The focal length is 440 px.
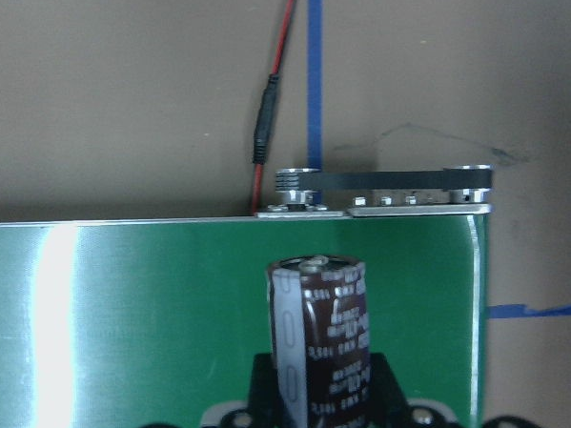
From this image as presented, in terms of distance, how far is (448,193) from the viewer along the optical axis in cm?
24.9

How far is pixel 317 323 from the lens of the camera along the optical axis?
0.423 feet

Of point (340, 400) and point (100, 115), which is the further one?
point (100, 115)

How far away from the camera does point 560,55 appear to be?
31.2cm

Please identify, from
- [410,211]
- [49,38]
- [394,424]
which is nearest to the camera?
[394,424]

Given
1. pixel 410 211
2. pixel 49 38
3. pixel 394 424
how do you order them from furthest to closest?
pixel 49 38 > pixel 410 211 > pixel 394 424

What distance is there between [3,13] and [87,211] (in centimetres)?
13.9

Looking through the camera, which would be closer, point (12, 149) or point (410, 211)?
point (410, 211)

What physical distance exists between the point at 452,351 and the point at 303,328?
15.5cm

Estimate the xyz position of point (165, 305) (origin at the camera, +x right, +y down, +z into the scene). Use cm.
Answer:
(-6.5, 4.9, 23.8)

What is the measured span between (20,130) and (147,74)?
0.298 ft

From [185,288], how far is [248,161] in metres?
0.102

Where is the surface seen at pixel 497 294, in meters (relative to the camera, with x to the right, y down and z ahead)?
(0.154, 0.058, 0.318)

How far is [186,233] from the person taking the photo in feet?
0.776

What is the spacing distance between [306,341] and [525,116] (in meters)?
0.269

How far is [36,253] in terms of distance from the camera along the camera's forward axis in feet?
0.764

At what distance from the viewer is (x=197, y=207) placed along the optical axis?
0.300m

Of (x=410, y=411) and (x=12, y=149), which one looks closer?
(x=410, y=411)

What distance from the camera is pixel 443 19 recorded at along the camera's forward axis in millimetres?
305

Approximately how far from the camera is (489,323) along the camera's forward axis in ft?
1.047

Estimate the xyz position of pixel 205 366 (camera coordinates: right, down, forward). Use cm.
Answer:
(-4.4, 8.3, 24.1)

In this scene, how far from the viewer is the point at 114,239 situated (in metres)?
0.235

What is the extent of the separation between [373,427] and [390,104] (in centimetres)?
22.7
